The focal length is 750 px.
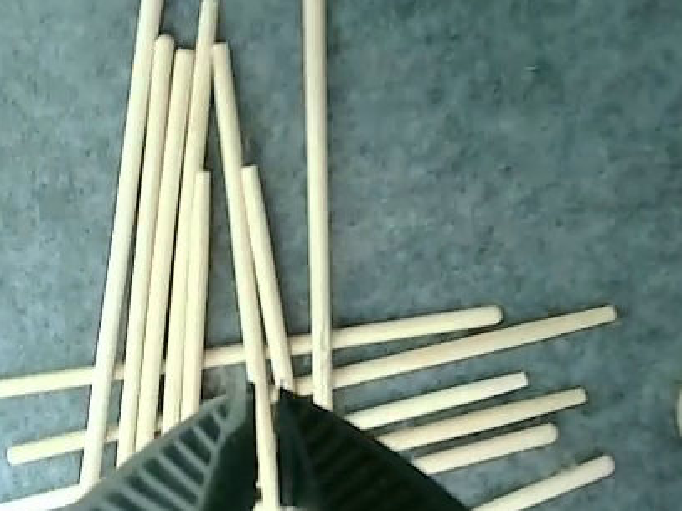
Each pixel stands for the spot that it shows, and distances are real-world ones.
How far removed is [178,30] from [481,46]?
0.287 feet

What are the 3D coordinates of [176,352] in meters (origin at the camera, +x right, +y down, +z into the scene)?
(-0.050, 0.030, 0.229)

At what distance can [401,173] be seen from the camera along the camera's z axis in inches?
8.80

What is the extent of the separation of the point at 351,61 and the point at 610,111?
0.07m

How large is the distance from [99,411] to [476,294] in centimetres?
12.3

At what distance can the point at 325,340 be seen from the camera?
0.23 meters

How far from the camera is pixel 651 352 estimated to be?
0.729 ft

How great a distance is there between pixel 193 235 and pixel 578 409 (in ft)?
0.41

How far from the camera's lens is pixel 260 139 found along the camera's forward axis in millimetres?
226

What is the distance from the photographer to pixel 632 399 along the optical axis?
8.82 inches

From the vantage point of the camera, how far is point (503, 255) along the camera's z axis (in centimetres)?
22.3

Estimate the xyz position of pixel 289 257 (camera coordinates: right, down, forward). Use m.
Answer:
(-0.016, 0.001, 0.229)

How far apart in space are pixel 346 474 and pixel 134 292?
0.14 meters

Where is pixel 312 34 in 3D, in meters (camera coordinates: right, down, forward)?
(-0.008, -0.063, 0.220)

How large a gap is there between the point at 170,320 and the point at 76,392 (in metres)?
0.04

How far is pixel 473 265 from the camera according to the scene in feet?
0.74

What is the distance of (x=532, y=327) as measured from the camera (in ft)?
0.73

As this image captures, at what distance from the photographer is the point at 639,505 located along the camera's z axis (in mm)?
227
